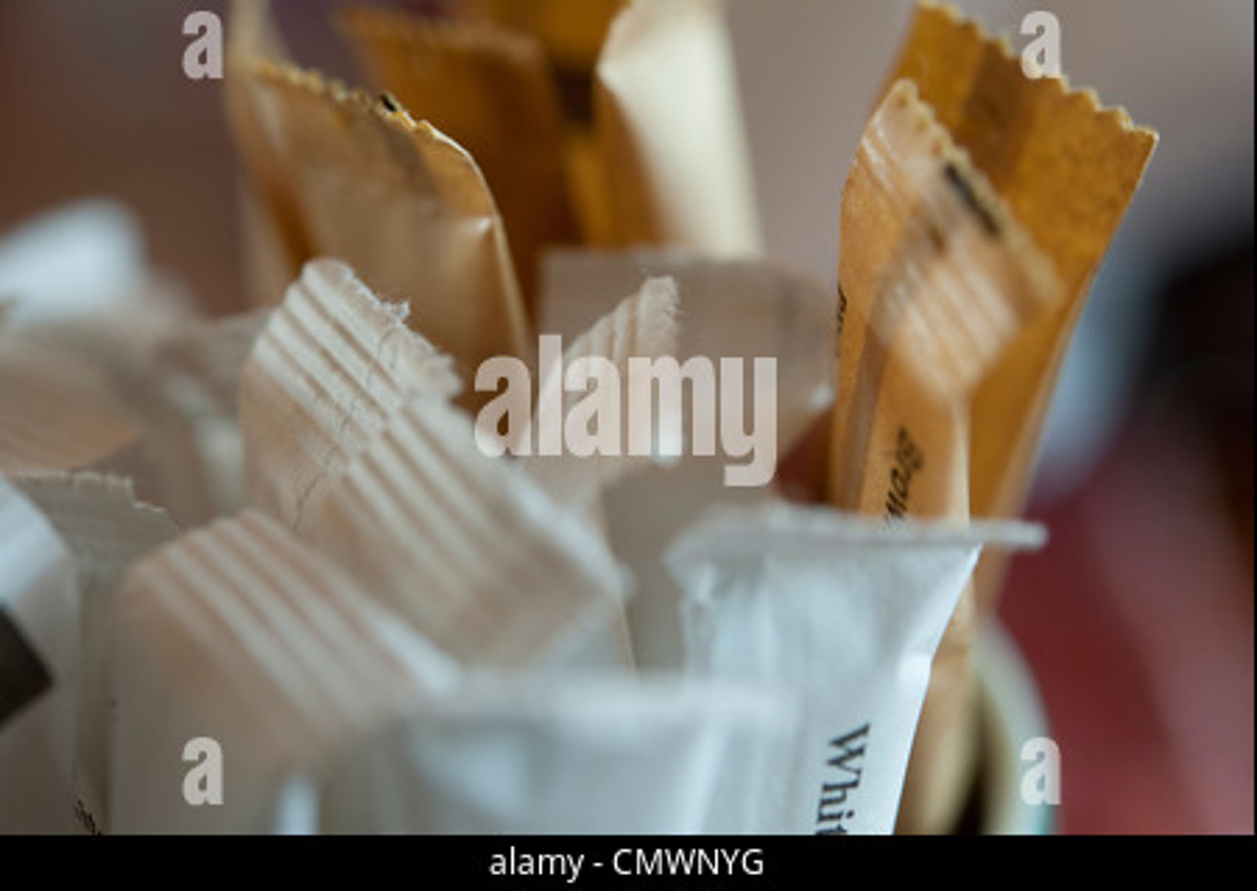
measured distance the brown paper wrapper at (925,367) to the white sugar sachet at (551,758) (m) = 0.049
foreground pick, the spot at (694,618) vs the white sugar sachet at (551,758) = white sugar sachet at (551,758)
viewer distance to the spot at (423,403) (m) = 0.162
